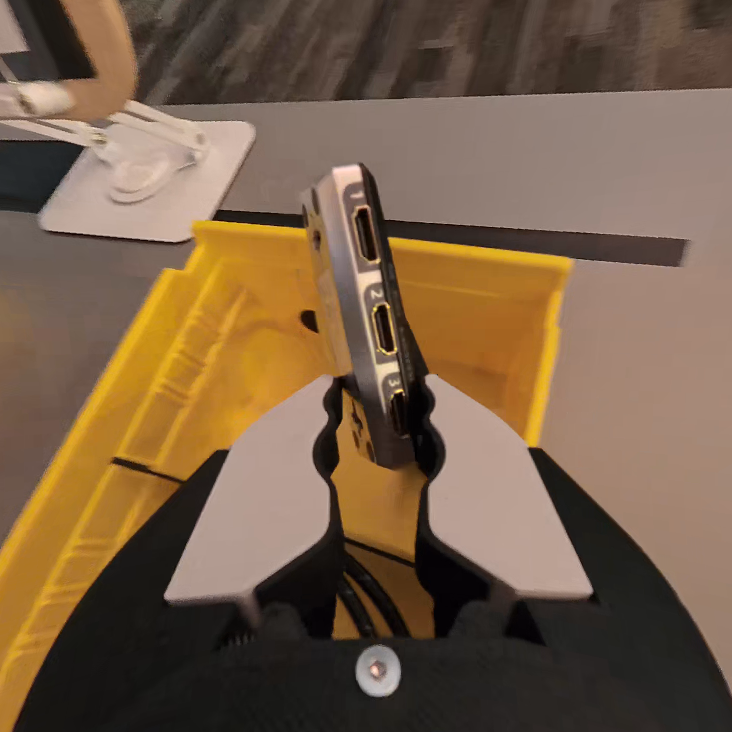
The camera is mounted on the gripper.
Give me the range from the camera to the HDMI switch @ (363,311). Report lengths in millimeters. Estimated at 122 millimeters.
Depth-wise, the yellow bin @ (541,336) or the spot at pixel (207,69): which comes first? the yellow bin @ (541,336)
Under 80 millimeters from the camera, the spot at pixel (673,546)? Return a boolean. False
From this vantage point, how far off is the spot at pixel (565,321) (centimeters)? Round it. I'd say 27 centimeters.
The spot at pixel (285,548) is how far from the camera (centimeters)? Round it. I'd estimate 7 centimeters.
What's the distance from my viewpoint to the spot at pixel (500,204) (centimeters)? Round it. Close to 33 centimeters.
